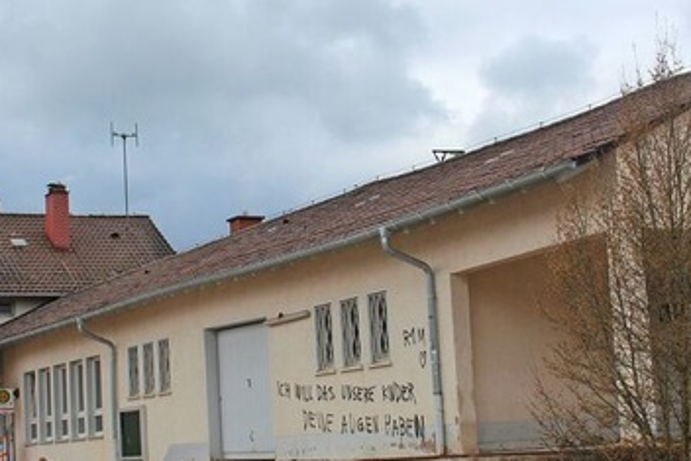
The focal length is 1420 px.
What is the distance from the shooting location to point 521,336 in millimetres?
19752

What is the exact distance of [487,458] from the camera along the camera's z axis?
1645 cm

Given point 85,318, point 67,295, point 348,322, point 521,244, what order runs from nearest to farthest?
point 521,244 → point 348,322 → point 85,318 → point 67,295

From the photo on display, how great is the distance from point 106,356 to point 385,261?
11137mm

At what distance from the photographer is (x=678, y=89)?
1292cm

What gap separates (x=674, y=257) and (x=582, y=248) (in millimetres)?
936

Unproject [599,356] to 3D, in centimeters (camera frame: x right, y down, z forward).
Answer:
(220, 109, 1217)

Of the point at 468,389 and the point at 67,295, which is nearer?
the point at 468,389

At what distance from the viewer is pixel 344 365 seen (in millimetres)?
21440

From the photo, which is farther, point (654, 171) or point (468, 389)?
point (468, 389)

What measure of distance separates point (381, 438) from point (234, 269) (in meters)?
4.45

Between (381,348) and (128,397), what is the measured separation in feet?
32.3

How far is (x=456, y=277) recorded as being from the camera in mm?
19054

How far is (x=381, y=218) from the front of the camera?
65.9 ft

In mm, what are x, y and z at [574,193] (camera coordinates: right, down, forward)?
(2332, -380, 14391)

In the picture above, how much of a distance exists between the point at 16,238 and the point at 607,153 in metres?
31.8

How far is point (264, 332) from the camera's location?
2408 cm

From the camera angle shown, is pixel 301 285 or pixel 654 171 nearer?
pixel 654 171

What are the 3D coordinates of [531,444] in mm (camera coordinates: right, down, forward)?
(2533, 2922, 19250)

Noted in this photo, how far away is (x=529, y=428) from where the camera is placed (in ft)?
64.3

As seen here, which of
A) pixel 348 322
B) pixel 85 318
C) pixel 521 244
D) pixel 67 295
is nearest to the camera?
pixel 521 244

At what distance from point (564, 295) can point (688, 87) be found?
222 inches

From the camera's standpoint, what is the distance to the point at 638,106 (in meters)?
12.7
